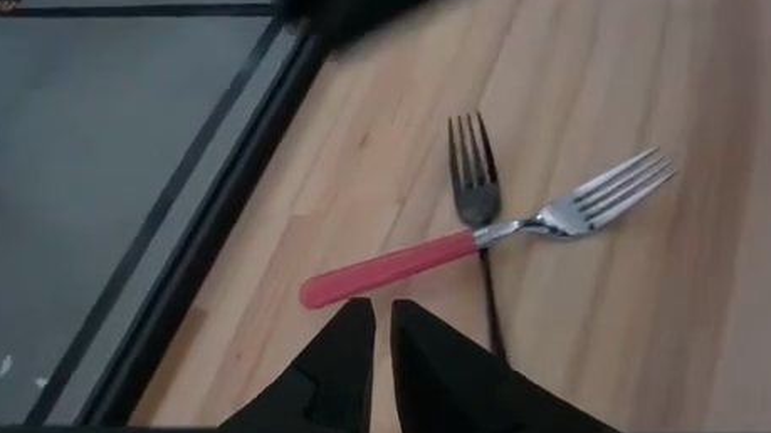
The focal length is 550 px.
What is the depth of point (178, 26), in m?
2.167
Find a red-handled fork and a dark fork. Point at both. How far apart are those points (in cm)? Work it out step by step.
Red-handled fork: pixel (575, 215), depth ≈ 28.1 cm
Dark fork: pixel (474, 172), depth ≈ 31.6 cm
Gap across the image ≈ 5.1 cm
Depth gap = 31.6 − 28.1 = 3.5 cm
Distance = √(gap across the image² + depth gap²) = √(5.1² + 3.5²) = 6.2 cm
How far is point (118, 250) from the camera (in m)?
1.641
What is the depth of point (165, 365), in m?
0.327
